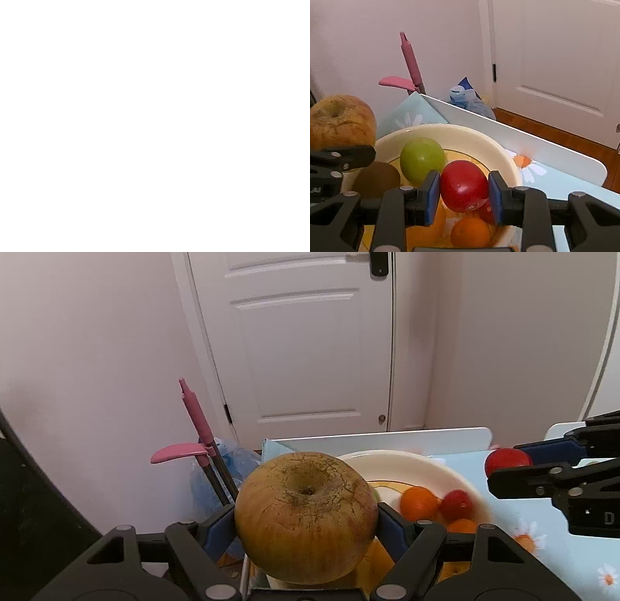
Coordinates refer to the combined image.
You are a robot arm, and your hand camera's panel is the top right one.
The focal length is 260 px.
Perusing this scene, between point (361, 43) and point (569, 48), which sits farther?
point (569, 48)

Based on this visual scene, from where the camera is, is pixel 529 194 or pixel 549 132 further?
pixel 549 132

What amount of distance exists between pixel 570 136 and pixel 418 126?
121.1cm

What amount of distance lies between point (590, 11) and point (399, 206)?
1089mm

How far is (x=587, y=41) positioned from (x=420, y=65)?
28.43 inches

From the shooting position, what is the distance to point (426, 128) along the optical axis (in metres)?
0.33

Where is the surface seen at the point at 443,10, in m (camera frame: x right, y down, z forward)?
(-0.090, -0.481, 1.011)

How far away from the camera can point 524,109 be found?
4.770ft

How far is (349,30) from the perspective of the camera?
2.293ft

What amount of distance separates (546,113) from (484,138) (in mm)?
1164

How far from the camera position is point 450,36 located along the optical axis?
1.11 m

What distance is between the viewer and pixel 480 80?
1.44m

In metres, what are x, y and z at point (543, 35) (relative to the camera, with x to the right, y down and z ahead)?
(0.362, -0.413, 1.102)

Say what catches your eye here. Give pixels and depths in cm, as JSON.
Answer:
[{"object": "green fruit", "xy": [422, 161], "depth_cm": 27.0}, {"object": "bowl", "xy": [507, 166], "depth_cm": 27.0}, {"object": "brown kiwi", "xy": [377, 180], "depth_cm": 26.3}, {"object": "small red fruit", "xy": [464, 187], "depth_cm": 13.1}, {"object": "blue bag", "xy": [469, 100], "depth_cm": 94.6}]

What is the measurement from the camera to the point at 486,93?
4.985 feet

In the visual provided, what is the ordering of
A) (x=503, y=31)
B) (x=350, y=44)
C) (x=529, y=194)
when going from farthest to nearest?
(x=503, y=31) → (x=350, y=44) → (x=529, y=194)

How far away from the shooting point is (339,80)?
736 mm

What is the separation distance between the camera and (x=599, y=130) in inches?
48.20
